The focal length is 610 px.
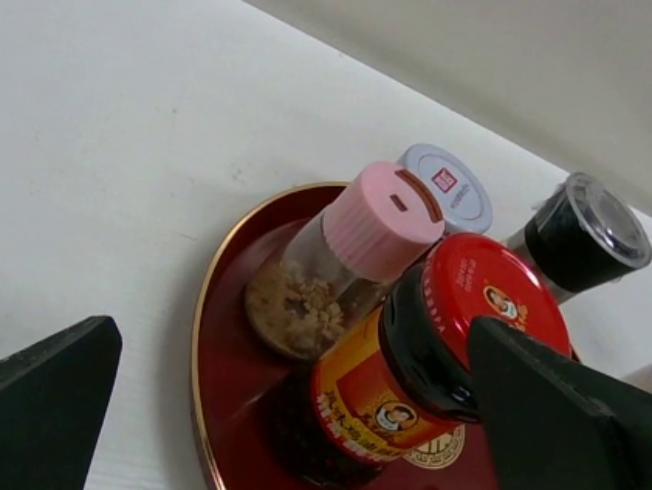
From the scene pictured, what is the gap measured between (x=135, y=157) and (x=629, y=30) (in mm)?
477

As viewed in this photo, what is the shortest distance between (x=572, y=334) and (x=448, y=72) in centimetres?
28.0

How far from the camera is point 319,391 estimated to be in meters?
0.261

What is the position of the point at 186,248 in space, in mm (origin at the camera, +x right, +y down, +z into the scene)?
(-78, 2, 335)

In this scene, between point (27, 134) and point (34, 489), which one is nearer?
point (34, 489)

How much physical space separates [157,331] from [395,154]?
0.284m

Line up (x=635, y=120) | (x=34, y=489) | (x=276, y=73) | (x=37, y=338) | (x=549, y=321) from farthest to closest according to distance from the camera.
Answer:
(x=635, y=120) → (x=276, y=73) → (x=37, y=338) → (x=549, y=321) → (x=34, y=489)

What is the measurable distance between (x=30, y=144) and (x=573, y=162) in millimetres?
588

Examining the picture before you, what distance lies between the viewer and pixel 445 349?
0.667ft

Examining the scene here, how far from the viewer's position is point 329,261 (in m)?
0.281

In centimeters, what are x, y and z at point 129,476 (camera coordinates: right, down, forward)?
(-8.3, 9.8, 25.0)

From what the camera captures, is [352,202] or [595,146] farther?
[595,146]

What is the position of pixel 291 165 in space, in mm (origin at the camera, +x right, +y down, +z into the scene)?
(-24, -56, 427)

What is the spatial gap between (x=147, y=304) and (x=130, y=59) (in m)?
0.185

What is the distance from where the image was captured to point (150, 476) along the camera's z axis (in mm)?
255

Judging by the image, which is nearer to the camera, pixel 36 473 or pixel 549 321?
pixel 36 473

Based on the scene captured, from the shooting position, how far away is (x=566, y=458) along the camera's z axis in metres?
0.094

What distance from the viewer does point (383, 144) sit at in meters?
0.508

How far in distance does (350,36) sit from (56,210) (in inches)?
14.20

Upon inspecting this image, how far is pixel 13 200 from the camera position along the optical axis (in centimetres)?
29.3

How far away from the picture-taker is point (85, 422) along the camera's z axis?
5.06 inches

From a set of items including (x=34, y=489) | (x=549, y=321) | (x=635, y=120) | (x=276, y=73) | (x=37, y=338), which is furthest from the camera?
(x=635, y=120)

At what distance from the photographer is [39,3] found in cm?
38.2
